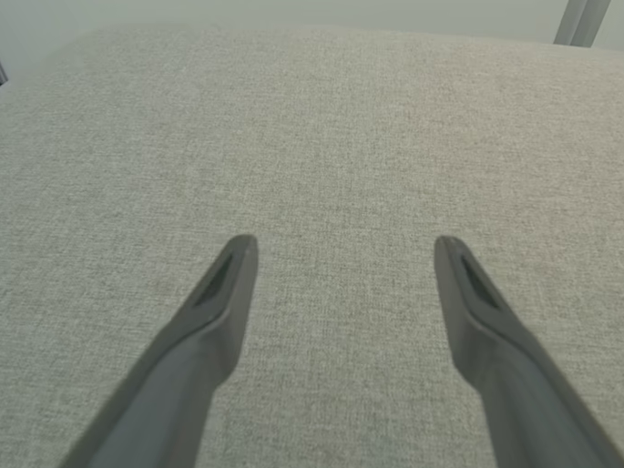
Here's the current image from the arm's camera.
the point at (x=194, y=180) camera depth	22.2 centimeters
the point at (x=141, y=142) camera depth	24.7 centimeters
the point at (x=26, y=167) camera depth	23.5 centimeters
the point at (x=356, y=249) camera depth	19.0 centimeters
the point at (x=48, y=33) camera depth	68.7 centimeters
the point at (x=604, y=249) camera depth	19.0 centimeters
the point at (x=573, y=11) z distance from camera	64.2 centimeters
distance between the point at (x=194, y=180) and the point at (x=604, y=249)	19.2 centimeters
